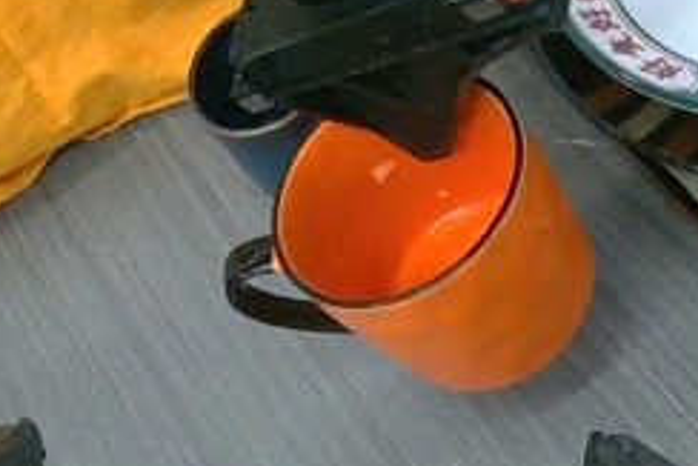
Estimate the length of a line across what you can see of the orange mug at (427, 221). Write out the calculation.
Real size ~ 11.1 cm
Opposite edges: (289, 172), (593, 280)
Size in pixels = sqrt((593 - 289)**2 + (280 - 172)**2) = 323 px
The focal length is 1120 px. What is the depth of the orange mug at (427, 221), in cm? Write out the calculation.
Depth = focal length * real size / size in pixels = 1120 * 11.1 / 323 = 38.5 cm
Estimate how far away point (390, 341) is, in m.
0.371
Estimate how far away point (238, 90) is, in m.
0.322
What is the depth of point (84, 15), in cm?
52.1
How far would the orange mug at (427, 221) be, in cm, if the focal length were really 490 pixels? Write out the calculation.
Depth = focal length * real size / size in pixels = 490 * 11.1 / 323 = 16.8 cm
